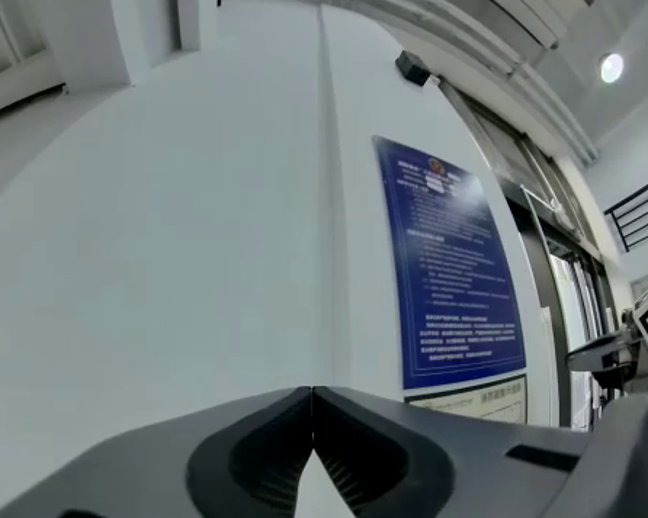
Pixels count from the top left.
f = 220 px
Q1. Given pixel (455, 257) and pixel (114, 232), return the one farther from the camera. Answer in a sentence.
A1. Pixel (455, 257) is the more distant one.

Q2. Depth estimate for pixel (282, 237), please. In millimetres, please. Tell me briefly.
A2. Roughly 278 millimetres from the viewpoint.

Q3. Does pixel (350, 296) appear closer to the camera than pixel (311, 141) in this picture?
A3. yes

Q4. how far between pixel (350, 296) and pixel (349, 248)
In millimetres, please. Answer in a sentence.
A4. I'd say 66 millimetres.

